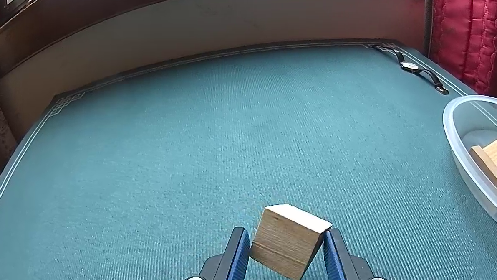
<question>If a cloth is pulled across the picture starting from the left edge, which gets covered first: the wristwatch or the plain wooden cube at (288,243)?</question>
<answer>The plain wooden cube.</answer>
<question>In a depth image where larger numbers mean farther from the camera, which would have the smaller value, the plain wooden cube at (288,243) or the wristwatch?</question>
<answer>The plain wooden cube.</answer>
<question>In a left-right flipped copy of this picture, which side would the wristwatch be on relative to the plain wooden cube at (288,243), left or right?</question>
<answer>Left.</answer>
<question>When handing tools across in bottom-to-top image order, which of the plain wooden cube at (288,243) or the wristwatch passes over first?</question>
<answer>The plain wooden cube.</answer>
